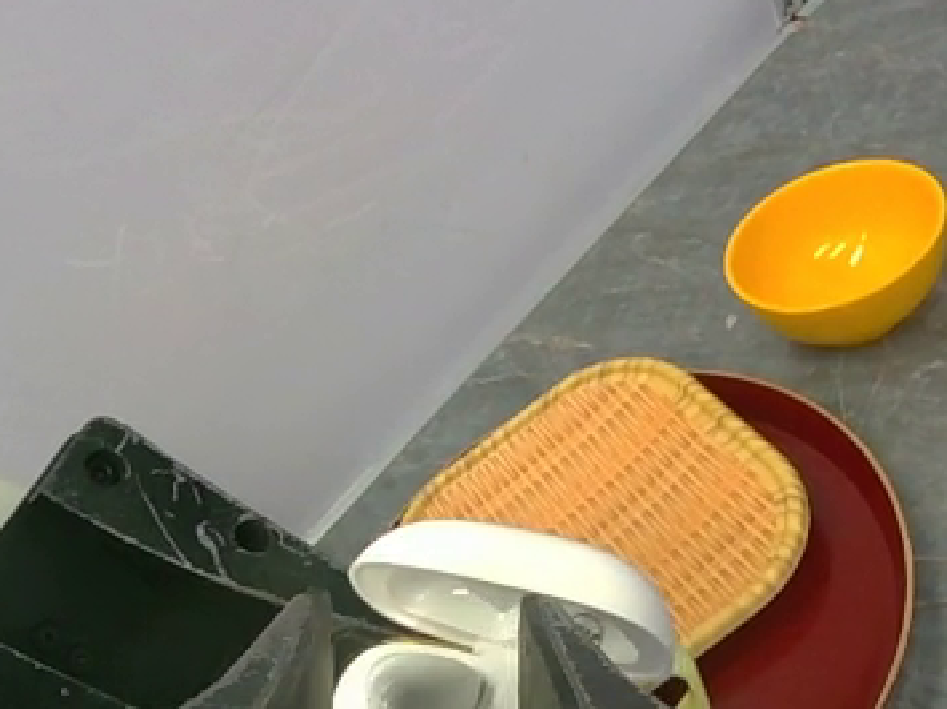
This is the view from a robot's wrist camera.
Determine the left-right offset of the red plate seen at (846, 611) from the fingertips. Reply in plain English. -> The lateral move that lines the hand up with the red plate seen at (846, 611) is 18.2 centimeters right.
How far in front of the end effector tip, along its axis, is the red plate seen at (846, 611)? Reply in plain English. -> The axial distance from the jaws to the red plate seen at (846, 611) is 17.0 centimeters.
